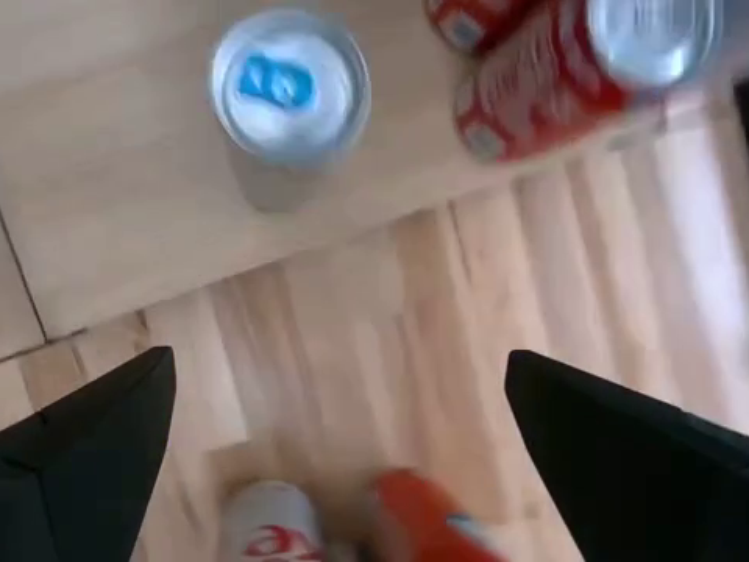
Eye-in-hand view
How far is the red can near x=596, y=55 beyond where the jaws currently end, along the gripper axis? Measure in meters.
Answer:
Roughly 0.111 meters ahead of the tips.
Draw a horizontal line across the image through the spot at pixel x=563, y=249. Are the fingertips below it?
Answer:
Yes.
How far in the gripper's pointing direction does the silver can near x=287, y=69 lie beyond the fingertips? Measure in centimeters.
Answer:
Estimated 8.4 centimeters.
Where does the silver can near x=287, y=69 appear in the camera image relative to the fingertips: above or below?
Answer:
The silver can near x=287, y=69 appears above the fingertips in the camera image.
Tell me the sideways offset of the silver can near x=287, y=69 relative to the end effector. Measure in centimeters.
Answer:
I'd say 1.7 centimeters left.
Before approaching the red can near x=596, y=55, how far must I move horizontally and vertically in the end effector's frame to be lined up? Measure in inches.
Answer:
It's 3.9 inches right and 2.7 inches up in the gripper's frame.
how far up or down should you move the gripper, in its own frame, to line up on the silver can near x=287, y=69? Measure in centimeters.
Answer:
Move the gripper 6.3 centimeters up.
